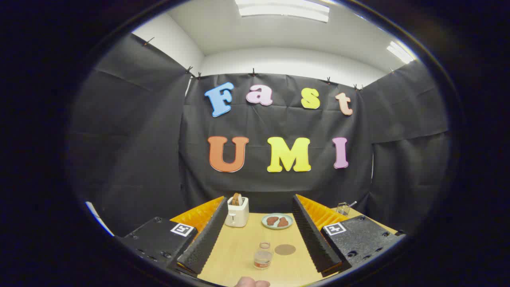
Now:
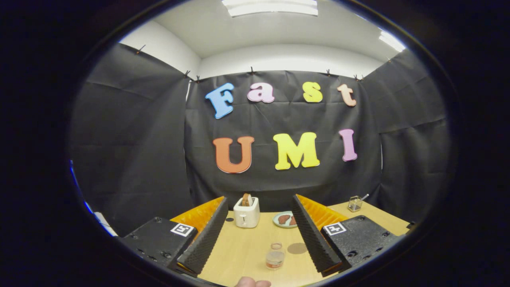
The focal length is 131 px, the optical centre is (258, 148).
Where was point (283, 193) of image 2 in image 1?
[273, 195]
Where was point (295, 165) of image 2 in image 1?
[287, 168]
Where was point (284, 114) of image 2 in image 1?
[280, 118]
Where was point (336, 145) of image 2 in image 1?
[329, 152]
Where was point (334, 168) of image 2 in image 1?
[325, 174]
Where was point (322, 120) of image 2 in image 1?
[317, 127]
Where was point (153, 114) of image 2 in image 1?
[152, 108]
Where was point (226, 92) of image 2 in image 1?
[225, 91]
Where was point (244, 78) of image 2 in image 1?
[244, 79]
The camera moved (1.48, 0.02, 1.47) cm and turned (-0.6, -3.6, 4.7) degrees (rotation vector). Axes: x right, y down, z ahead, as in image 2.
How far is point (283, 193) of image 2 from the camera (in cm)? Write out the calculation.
In image 1: (273, 195)
Lens distortion: too large to triangulate
Depth: about 90.0 cm
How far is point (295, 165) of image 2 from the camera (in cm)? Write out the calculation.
In image 1: (287, 168)
Lens distortion: small
Without the rotation = (287, 168) rotated by (0.6, 3.6, -4.7) degrees = (297, 164)
Disparity in x = 297 - 295 = 2 px, too small to triangulate
Depth: about 93.4 cm
